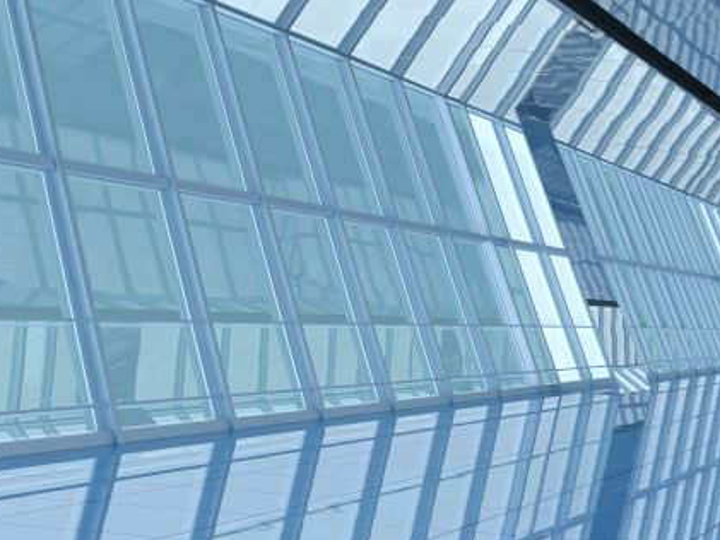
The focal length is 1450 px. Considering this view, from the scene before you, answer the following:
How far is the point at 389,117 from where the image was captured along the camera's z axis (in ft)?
134

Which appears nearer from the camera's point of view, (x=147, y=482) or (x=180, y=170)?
(x=147, y=482)

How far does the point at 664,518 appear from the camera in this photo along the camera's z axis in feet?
26.5

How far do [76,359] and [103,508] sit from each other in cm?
3297

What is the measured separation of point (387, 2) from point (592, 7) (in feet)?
6.53

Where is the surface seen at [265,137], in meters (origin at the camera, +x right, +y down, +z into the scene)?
(-2.45, -3.45, 39.05)

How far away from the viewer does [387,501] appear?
27.9 feet

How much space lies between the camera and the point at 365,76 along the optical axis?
41.3 metres

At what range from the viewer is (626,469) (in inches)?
425

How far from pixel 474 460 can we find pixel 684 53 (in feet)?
19.5

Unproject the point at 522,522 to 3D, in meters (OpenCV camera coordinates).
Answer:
(0.76, 1.16, 7.79)

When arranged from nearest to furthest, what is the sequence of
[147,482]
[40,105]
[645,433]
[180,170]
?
[147,482], [40,105], [645,433], [180,170]

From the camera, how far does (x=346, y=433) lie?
13743mm

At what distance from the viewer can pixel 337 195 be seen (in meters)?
38.2

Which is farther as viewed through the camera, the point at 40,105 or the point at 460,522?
the point at 40,105

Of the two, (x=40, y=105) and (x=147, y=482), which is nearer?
(x=147, y=482)

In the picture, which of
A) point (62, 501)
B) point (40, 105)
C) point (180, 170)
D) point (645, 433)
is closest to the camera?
point (62, 501)

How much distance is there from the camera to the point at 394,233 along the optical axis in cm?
1979

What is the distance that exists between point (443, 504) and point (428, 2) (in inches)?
255

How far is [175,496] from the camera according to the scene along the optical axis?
8517 mm

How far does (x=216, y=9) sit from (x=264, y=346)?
2079 centimetres

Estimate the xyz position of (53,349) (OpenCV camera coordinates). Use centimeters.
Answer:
(-835, 215, 4075)

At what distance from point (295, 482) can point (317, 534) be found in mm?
2246
